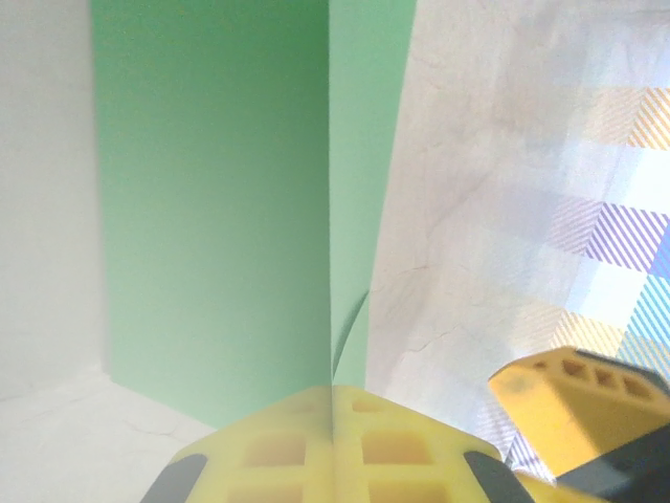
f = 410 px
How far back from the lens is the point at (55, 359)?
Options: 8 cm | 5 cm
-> 8 cm
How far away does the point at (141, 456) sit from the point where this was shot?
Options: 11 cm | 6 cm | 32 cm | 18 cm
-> 11 cm
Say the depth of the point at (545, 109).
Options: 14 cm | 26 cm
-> 26 cm
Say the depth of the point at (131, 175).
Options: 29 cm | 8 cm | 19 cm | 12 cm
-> 8 cm
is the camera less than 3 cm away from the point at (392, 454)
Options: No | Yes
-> No
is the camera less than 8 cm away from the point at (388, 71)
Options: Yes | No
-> No
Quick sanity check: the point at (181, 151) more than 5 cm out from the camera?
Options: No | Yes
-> Yes
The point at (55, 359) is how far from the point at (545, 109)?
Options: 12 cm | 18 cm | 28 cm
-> 28 cm
